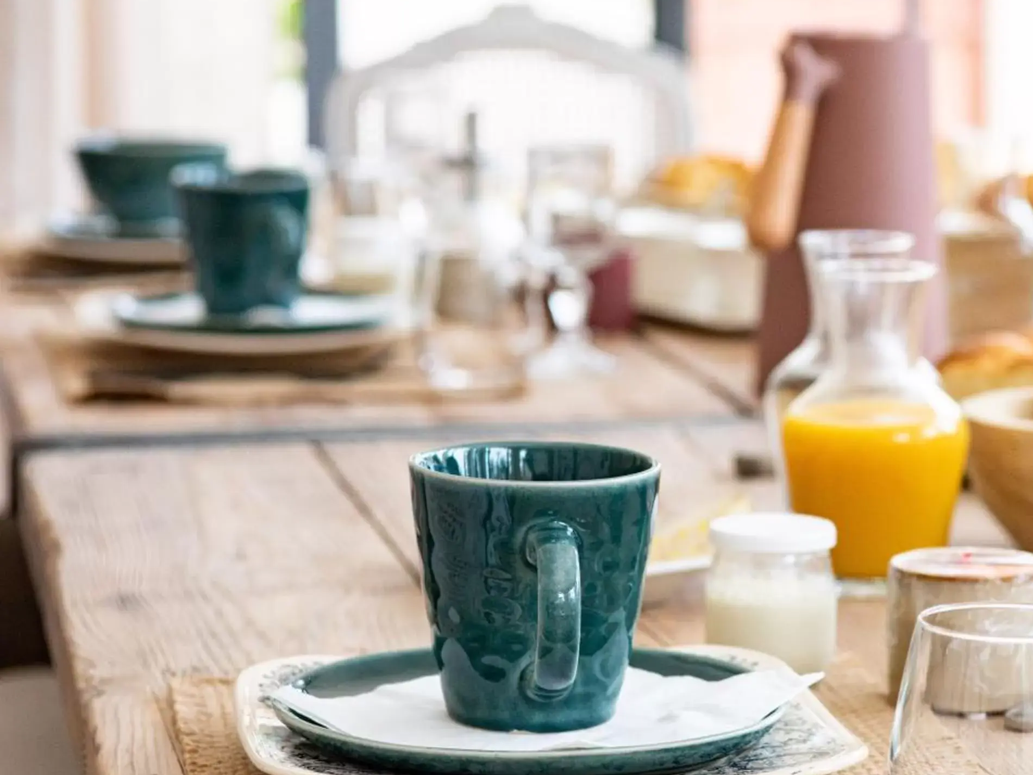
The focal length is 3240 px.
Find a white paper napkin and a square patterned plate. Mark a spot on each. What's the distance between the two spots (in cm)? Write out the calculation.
White paper napkin: at (625, 726), depth ≈ 114.8 cm
Square patterned plate: at (737, 772), depth ≈ 111.7 cm
Gap across the image ≈ 4.2 cm
Depth gap = 114.8 - 111.7 = 3.1 cm
Total distance = sqrt(gap across the image^2 + depth gap^2) = sqrt(4.2^2 + 3.1^2) = 5.2 cm
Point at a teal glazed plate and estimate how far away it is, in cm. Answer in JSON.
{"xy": [512, 761], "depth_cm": 109.7}
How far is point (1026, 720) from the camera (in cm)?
102.4
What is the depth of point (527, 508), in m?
1.111
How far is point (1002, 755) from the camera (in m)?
1.037
